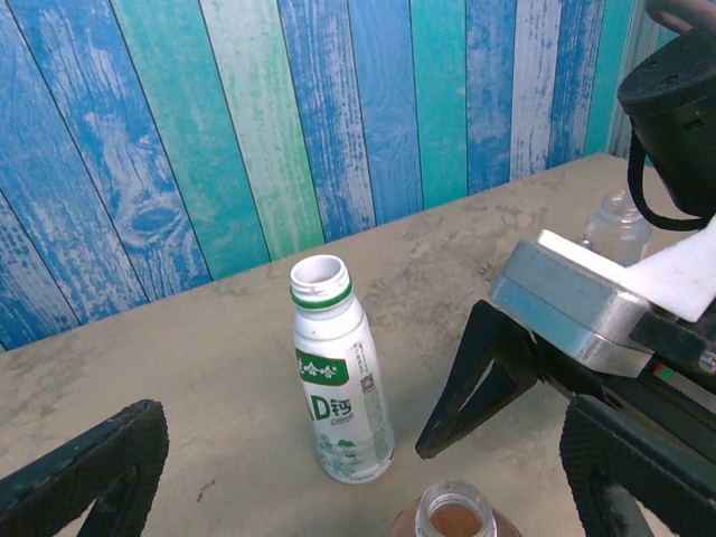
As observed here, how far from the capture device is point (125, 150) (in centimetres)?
55.2

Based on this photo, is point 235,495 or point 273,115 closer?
point 235,495

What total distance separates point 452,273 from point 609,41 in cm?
56.6

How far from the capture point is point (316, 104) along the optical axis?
0.63m

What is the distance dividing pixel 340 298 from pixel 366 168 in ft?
1.53

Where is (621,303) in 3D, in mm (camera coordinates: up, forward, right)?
(-9, 114, 69)

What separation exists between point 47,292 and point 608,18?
1.00 meters

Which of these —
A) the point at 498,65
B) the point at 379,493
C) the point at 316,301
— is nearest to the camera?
the point at 316,301

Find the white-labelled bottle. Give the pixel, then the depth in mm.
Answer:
[336, 392], 298 mm

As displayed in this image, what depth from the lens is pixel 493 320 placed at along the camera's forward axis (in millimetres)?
200

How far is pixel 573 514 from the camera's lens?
32.3 centimetres

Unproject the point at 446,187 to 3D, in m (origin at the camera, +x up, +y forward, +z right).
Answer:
(0.146, 0.783, 0.156)

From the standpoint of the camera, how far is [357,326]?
11.35 inches

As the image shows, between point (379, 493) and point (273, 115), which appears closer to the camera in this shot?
point (379, 493)

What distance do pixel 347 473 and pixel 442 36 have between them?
61.7cm

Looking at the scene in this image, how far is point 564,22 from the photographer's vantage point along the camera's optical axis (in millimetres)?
734

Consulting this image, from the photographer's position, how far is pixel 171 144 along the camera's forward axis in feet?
1.88

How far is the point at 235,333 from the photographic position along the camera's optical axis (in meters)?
0.55
